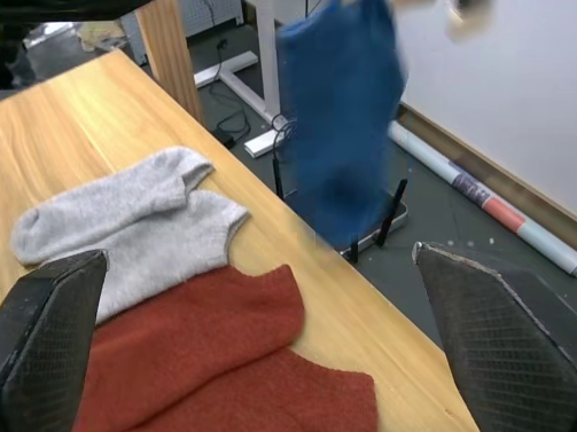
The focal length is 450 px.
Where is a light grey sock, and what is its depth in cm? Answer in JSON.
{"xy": [90, 213], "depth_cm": 39.3}
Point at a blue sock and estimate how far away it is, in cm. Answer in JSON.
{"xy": [352, 102], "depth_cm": 27.1}
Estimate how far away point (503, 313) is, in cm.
7.3
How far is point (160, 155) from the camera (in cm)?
43.0
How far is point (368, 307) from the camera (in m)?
0.310
